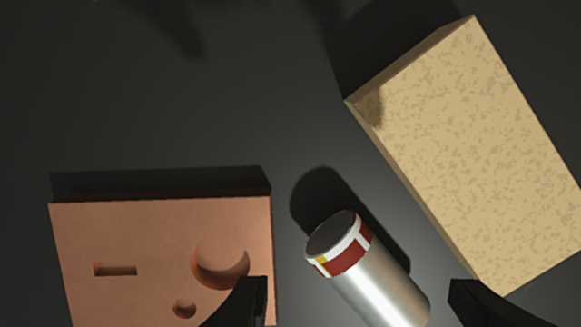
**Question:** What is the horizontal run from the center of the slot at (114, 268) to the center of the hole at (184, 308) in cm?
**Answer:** ~4 cm

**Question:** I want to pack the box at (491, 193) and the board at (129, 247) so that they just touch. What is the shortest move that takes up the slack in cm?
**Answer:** ~6 cm

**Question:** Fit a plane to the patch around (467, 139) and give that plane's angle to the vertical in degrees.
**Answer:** ~90 degrees

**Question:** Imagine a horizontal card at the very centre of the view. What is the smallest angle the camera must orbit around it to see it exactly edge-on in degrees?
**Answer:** ~77 degrees

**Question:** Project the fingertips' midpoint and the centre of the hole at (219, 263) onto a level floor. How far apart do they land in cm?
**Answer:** ~6 cm

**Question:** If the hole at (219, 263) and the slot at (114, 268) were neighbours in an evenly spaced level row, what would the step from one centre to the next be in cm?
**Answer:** ~5 cm

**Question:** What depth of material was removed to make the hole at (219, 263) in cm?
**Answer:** ~1 cm

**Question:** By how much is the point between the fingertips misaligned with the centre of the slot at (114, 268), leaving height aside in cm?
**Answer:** ~12 cm

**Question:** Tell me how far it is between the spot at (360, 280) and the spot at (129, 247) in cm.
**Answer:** ~11 cm

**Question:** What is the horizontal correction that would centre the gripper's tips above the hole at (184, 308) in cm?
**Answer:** ~9 cm

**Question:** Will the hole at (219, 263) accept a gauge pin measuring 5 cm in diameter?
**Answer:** nope

